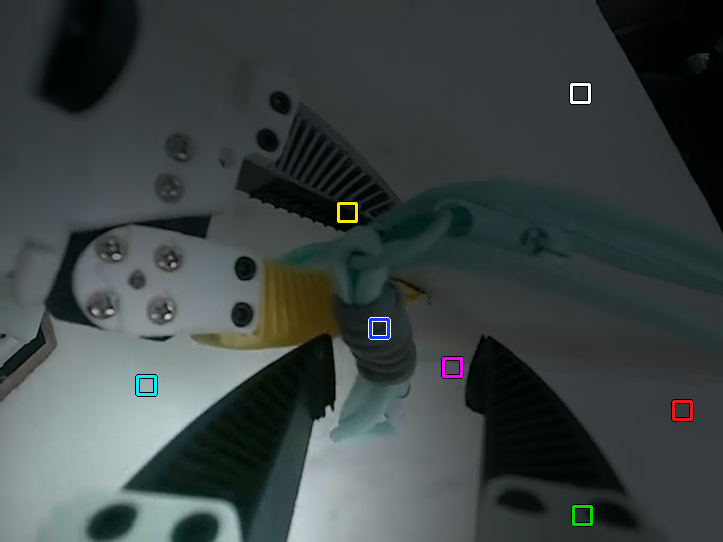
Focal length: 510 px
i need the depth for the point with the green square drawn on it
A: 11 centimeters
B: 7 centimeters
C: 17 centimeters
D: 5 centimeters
B
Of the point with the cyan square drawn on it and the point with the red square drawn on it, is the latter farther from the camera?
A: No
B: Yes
B
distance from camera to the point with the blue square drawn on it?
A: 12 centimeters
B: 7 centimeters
A
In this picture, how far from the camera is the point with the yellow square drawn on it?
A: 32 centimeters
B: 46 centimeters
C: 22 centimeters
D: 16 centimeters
D
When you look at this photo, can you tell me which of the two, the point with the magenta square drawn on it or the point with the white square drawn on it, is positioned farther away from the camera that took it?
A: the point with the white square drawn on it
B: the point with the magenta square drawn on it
A
